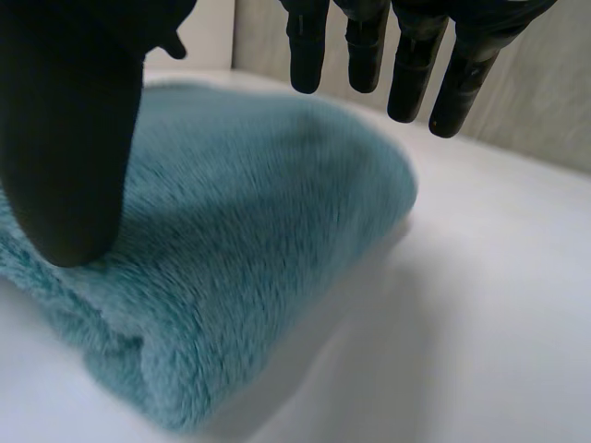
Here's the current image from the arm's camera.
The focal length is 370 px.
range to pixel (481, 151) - 52 cm
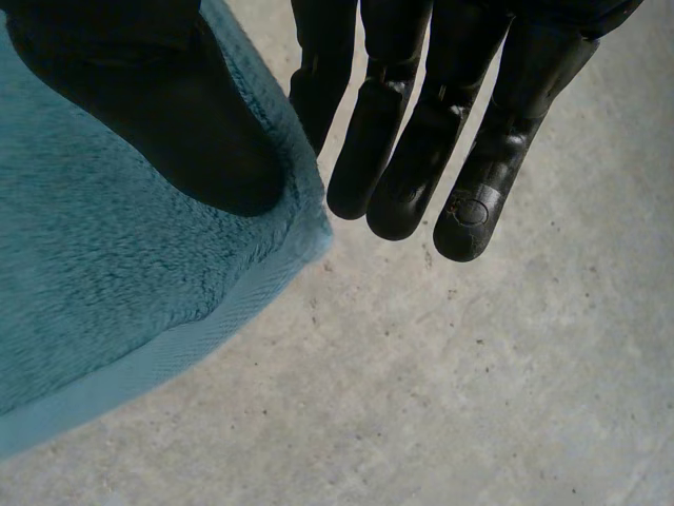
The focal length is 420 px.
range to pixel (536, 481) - 69 cm
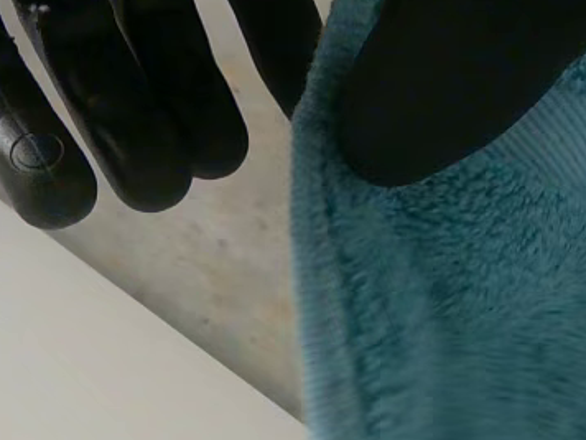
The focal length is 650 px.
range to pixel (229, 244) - 60 cm
